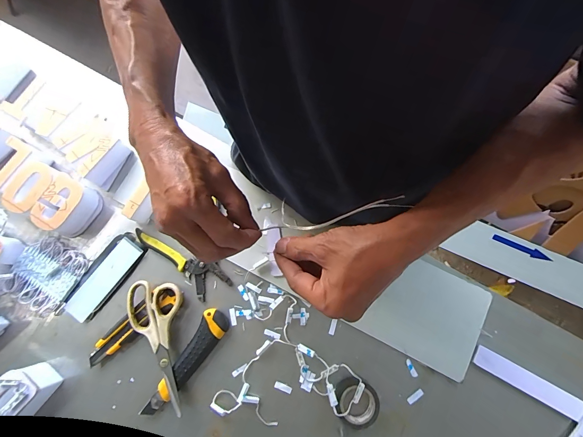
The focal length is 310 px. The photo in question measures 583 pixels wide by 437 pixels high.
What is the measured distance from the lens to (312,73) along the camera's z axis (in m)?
0.227

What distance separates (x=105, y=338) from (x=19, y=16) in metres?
2.085

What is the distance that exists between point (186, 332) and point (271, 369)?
13.8 centimetres

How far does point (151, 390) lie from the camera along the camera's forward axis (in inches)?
17.50

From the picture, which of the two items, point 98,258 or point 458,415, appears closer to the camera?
point 458,415

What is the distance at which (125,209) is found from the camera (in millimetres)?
465

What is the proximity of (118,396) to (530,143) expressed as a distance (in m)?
0.594

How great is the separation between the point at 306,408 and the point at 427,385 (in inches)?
6.96

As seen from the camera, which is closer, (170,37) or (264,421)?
(170,37)

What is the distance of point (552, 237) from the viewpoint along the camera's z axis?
1.137m

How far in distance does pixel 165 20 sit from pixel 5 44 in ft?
1.641

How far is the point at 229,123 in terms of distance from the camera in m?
0.345

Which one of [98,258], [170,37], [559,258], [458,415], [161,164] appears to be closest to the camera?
[161,164]

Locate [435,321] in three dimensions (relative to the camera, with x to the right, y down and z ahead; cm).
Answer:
(21.7, 15.4, 46.3)

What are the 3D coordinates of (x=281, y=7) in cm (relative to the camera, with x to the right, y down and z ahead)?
(-0.6, -13.3, 19.4)

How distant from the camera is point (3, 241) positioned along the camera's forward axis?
0.466 meters

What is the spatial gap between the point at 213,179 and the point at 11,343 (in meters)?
0.459

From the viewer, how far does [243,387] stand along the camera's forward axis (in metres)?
0.441

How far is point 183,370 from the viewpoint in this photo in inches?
17.15

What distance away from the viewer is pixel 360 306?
0.268m

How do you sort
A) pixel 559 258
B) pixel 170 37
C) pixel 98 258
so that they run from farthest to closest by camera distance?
pixel 559 258 → pixel 98 258 → pixel 170 37

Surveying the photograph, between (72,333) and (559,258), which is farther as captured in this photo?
(559,258)

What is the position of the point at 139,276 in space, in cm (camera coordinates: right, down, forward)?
(-24.1, 9.1, 48.8)
